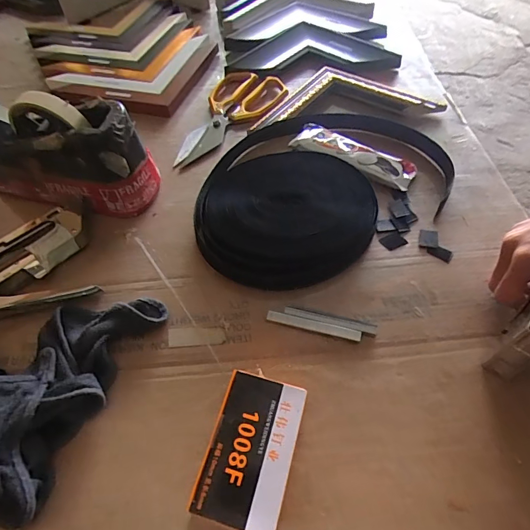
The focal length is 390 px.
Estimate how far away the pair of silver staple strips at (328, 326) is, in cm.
36.6
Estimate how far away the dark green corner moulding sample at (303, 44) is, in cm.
65.1
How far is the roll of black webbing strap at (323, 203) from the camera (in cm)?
46.7
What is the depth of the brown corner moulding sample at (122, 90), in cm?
64.1
